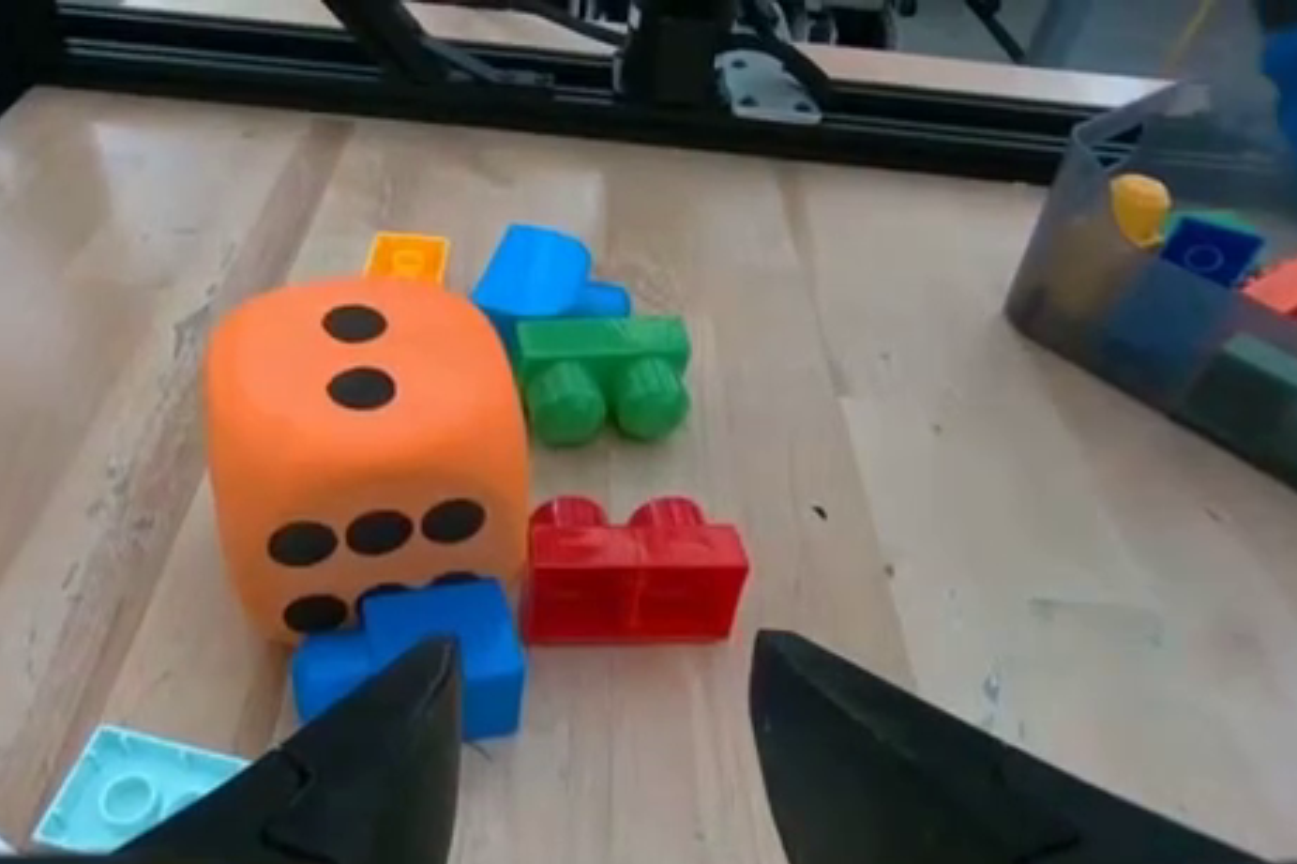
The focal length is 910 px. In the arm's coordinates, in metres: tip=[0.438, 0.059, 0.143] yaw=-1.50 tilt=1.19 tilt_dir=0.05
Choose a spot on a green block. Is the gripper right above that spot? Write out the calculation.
Green block: at (603, 367)
Spot straight below the gripper: below the picture
Offset right in the picture ≈ 0.025 m
Offset up in the picture ≈ 0.208 m
Picture right, in the arm's axes = (cos(yaw), sin(yaw)) = (cos(-1.50), sin(-1.50)) = (0.071, -0.997)
Picture up, in the arm's axes = (-sin(yaw), cos(yaw)) = (0.997, 0.071)
Move = offset right * picture right + offset up * picture up = 0.025 * (0.071, -0.997) + 0.208 * (0.997, 0.071) = (0.209, -0.010) m
Target = tip + move = (0.438, 0.059) + (0.209, -0.010) = (0.647, 0.049) m
Length of the move = sqrt(0.209^2 + (-0.010)^2) = 0.209 m
Lined up (within 0.02 m)? 0.209 >= 0.02, so no
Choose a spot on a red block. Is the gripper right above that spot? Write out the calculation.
Red block: at (640, 581)
Spot straight below the gripper: below the picture
Offset right in the picture ≈ 0.030 m
Offset up in the picture ≈ 0.111 m
Picture right, in the arm's axes = (cos(yaw), sin(yaw)) = (cos(-1.50), sin(-1.50)) = (0.071, -0.997)
Picture up, in the arm's axes = (-sin(yaw), cos(yaw)) = (0.997, 0.071)
Move = offset right * picture right + offset up * picture up = 0.030 * (0.071, -0.997) + 0.111 * (0.997, 0.071) = (0.113, -0.022) m
Target = tip + move = (0.438, 0.059) + (0.113, -0.022) = (0.551, 0.037) m
Length of the move = sqrt(0.113^2 + (-0.022)^2) = 0.115 m
Lined up (within 0.02 m)? 0.115 >= 0.02, so no
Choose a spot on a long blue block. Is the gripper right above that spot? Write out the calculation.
Long blue block: at (459, 609)
Spot straight below the gripper: below the picture
Offset right in the picture ≈ -0.020 m
Offset up in the picture ≈ 0.094 m
Picture right, in the arm's axes = (cos(yaw), sin(yaw)) = (cos(-1.50), sin(-1.50)) = (0.071, -0.997)
Picture up, in the arm's axes = (-sin(yaw), cos(yaw)) = (0.997, 0.071)
Move = offset right * picture right + offset up * picture up = -0.020 * (0.071, -0.997) + 0.094 * (0.997, 0.071) = (0.092, 0.027) m
Target = tip + move = (0.438, 0.059) + (0.092, 0.027) = (0.530, 0.086) m
Length of the move = sqrt(0.092^2 + 0.027^2) = 0.096 m
Lined up (within 0.02 m)? 0.096 >= 0.02, so no
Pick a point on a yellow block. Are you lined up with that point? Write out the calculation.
Yellow block: at (409, 254)
Spot straight below the gripper: below the picture
Offset right in the picture ≈ -0.051 m
Offset up in the picture ≈ 0.280 m
Picture right, in the arm's axes = (cos(yaw), sin(yaw)) = (cos(-1.50), sin(-1.50)) = (0.071, -0.997)
Picture up, in the arm's axes = (-sin(yaw), cos(yaw)) = (0.997, 0.071)
Move = offset right * picture right + offset up * picture up = -0.051 * (0.071, -0.997) + 0.280 * (0.997, 0.071) = (0.276, 0.071) m
Target = tip + move = (0.438, 0.059) + (0.276, 0.071) = (0.714, 0.130) m
Length of the move = sqrt(0.276^2 + 0.071^2) = 0.285 m
Lined up (within 0.02 m)? 0.285 >= 0.02, so no
